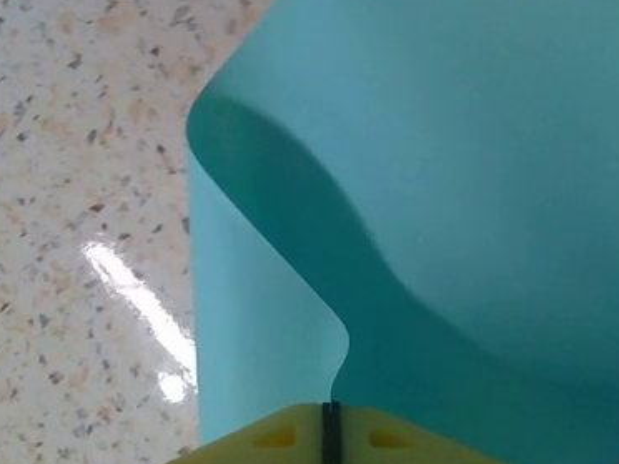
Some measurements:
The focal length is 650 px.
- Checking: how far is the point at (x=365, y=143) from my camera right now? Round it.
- 12cm
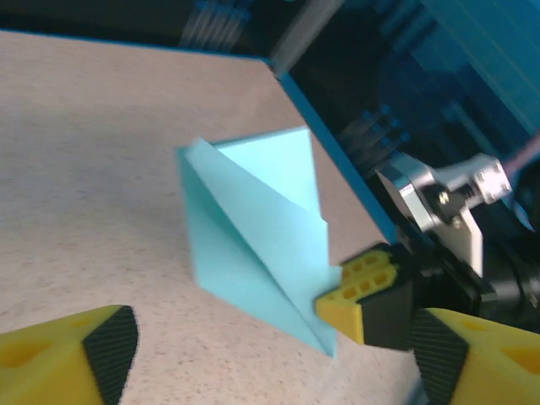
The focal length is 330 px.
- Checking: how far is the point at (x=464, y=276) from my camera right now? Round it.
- 20cm
